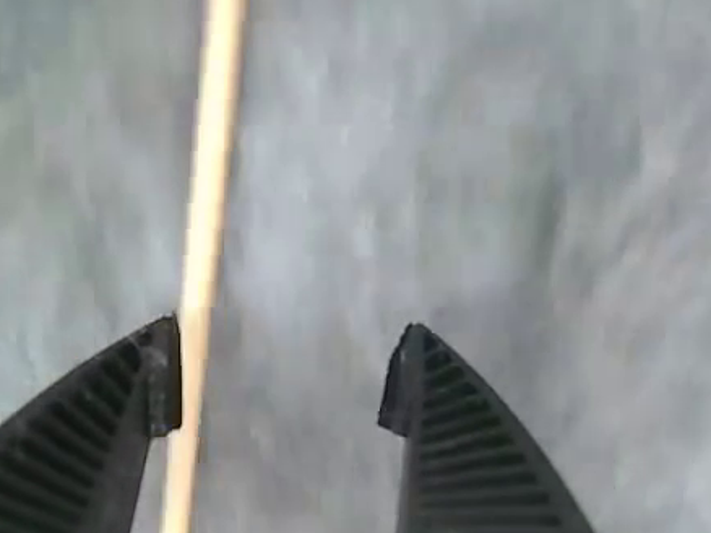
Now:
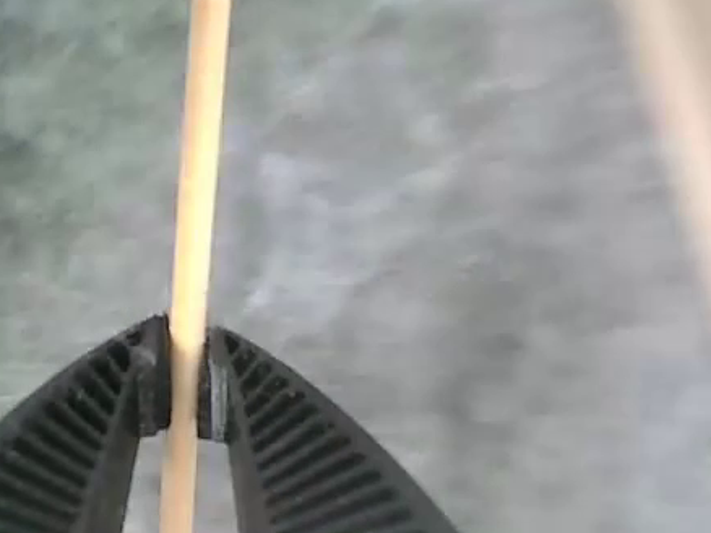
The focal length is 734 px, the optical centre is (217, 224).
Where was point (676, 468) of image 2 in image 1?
out of view
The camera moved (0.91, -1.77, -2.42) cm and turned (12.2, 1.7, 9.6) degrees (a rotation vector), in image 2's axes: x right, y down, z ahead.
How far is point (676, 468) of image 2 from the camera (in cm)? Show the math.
In image 1: out of view, so can't triangulate
Depth by eye ≈ 19.4 cm
